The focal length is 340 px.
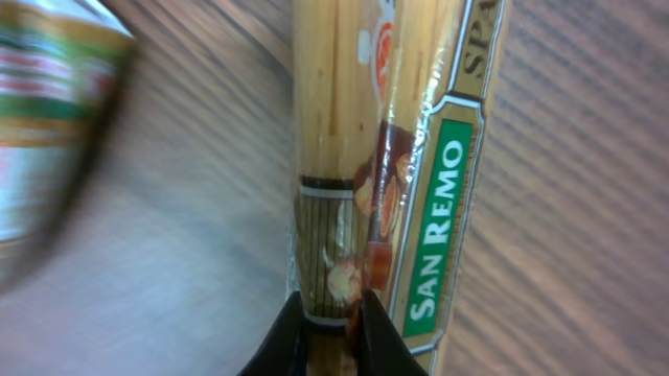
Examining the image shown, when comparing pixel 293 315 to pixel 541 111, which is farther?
pixel 541 111

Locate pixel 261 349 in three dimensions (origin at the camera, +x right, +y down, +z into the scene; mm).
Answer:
(-13, 30, 63)

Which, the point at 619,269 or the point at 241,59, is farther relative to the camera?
the point at 619,269

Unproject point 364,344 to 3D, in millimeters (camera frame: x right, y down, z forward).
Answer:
(6, 31, 67)

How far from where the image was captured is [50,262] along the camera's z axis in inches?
5.43

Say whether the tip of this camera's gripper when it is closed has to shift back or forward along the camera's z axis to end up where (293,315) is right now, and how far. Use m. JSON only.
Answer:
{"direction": "back", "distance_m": 0.019}

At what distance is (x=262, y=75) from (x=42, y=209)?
8.6cm

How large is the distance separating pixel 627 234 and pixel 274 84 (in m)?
0.158

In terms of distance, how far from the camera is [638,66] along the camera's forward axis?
5.04 inches

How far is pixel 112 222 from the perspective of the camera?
13.5 centimetres

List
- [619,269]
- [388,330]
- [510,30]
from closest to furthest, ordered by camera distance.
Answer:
1. [388,330]
2. [510,30]
3. [619,269]

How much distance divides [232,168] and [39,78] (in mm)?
62

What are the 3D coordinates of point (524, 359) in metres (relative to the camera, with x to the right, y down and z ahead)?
(0.088, 0.079, 0.153)

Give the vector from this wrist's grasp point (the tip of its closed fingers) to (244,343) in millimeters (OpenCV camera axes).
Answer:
(-38, 34, 53)

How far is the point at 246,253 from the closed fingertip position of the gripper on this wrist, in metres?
0.057

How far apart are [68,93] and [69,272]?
0.082m

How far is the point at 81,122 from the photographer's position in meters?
0.104

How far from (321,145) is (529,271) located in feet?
0.391

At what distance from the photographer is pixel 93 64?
0.330 feet

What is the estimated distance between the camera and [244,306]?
14.4 cm

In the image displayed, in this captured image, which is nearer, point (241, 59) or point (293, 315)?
point (293, 315)

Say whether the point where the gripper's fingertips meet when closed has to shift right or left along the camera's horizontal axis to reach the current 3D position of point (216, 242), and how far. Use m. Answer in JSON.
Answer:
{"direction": "left", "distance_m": 0.046}

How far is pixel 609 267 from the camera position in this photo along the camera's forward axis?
145 millimetres

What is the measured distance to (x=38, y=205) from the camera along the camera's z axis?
105 millimetres

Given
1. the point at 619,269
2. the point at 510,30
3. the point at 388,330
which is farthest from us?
the point at 619,269

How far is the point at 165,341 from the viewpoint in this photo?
147 millimetres

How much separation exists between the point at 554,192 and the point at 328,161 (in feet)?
0.361
